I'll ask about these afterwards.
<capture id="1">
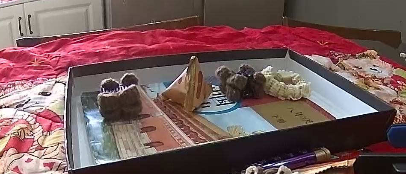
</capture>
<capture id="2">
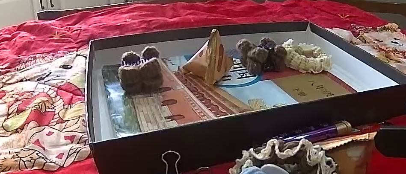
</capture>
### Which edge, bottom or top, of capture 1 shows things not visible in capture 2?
top

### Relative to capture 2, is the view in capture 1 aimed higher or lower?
higher

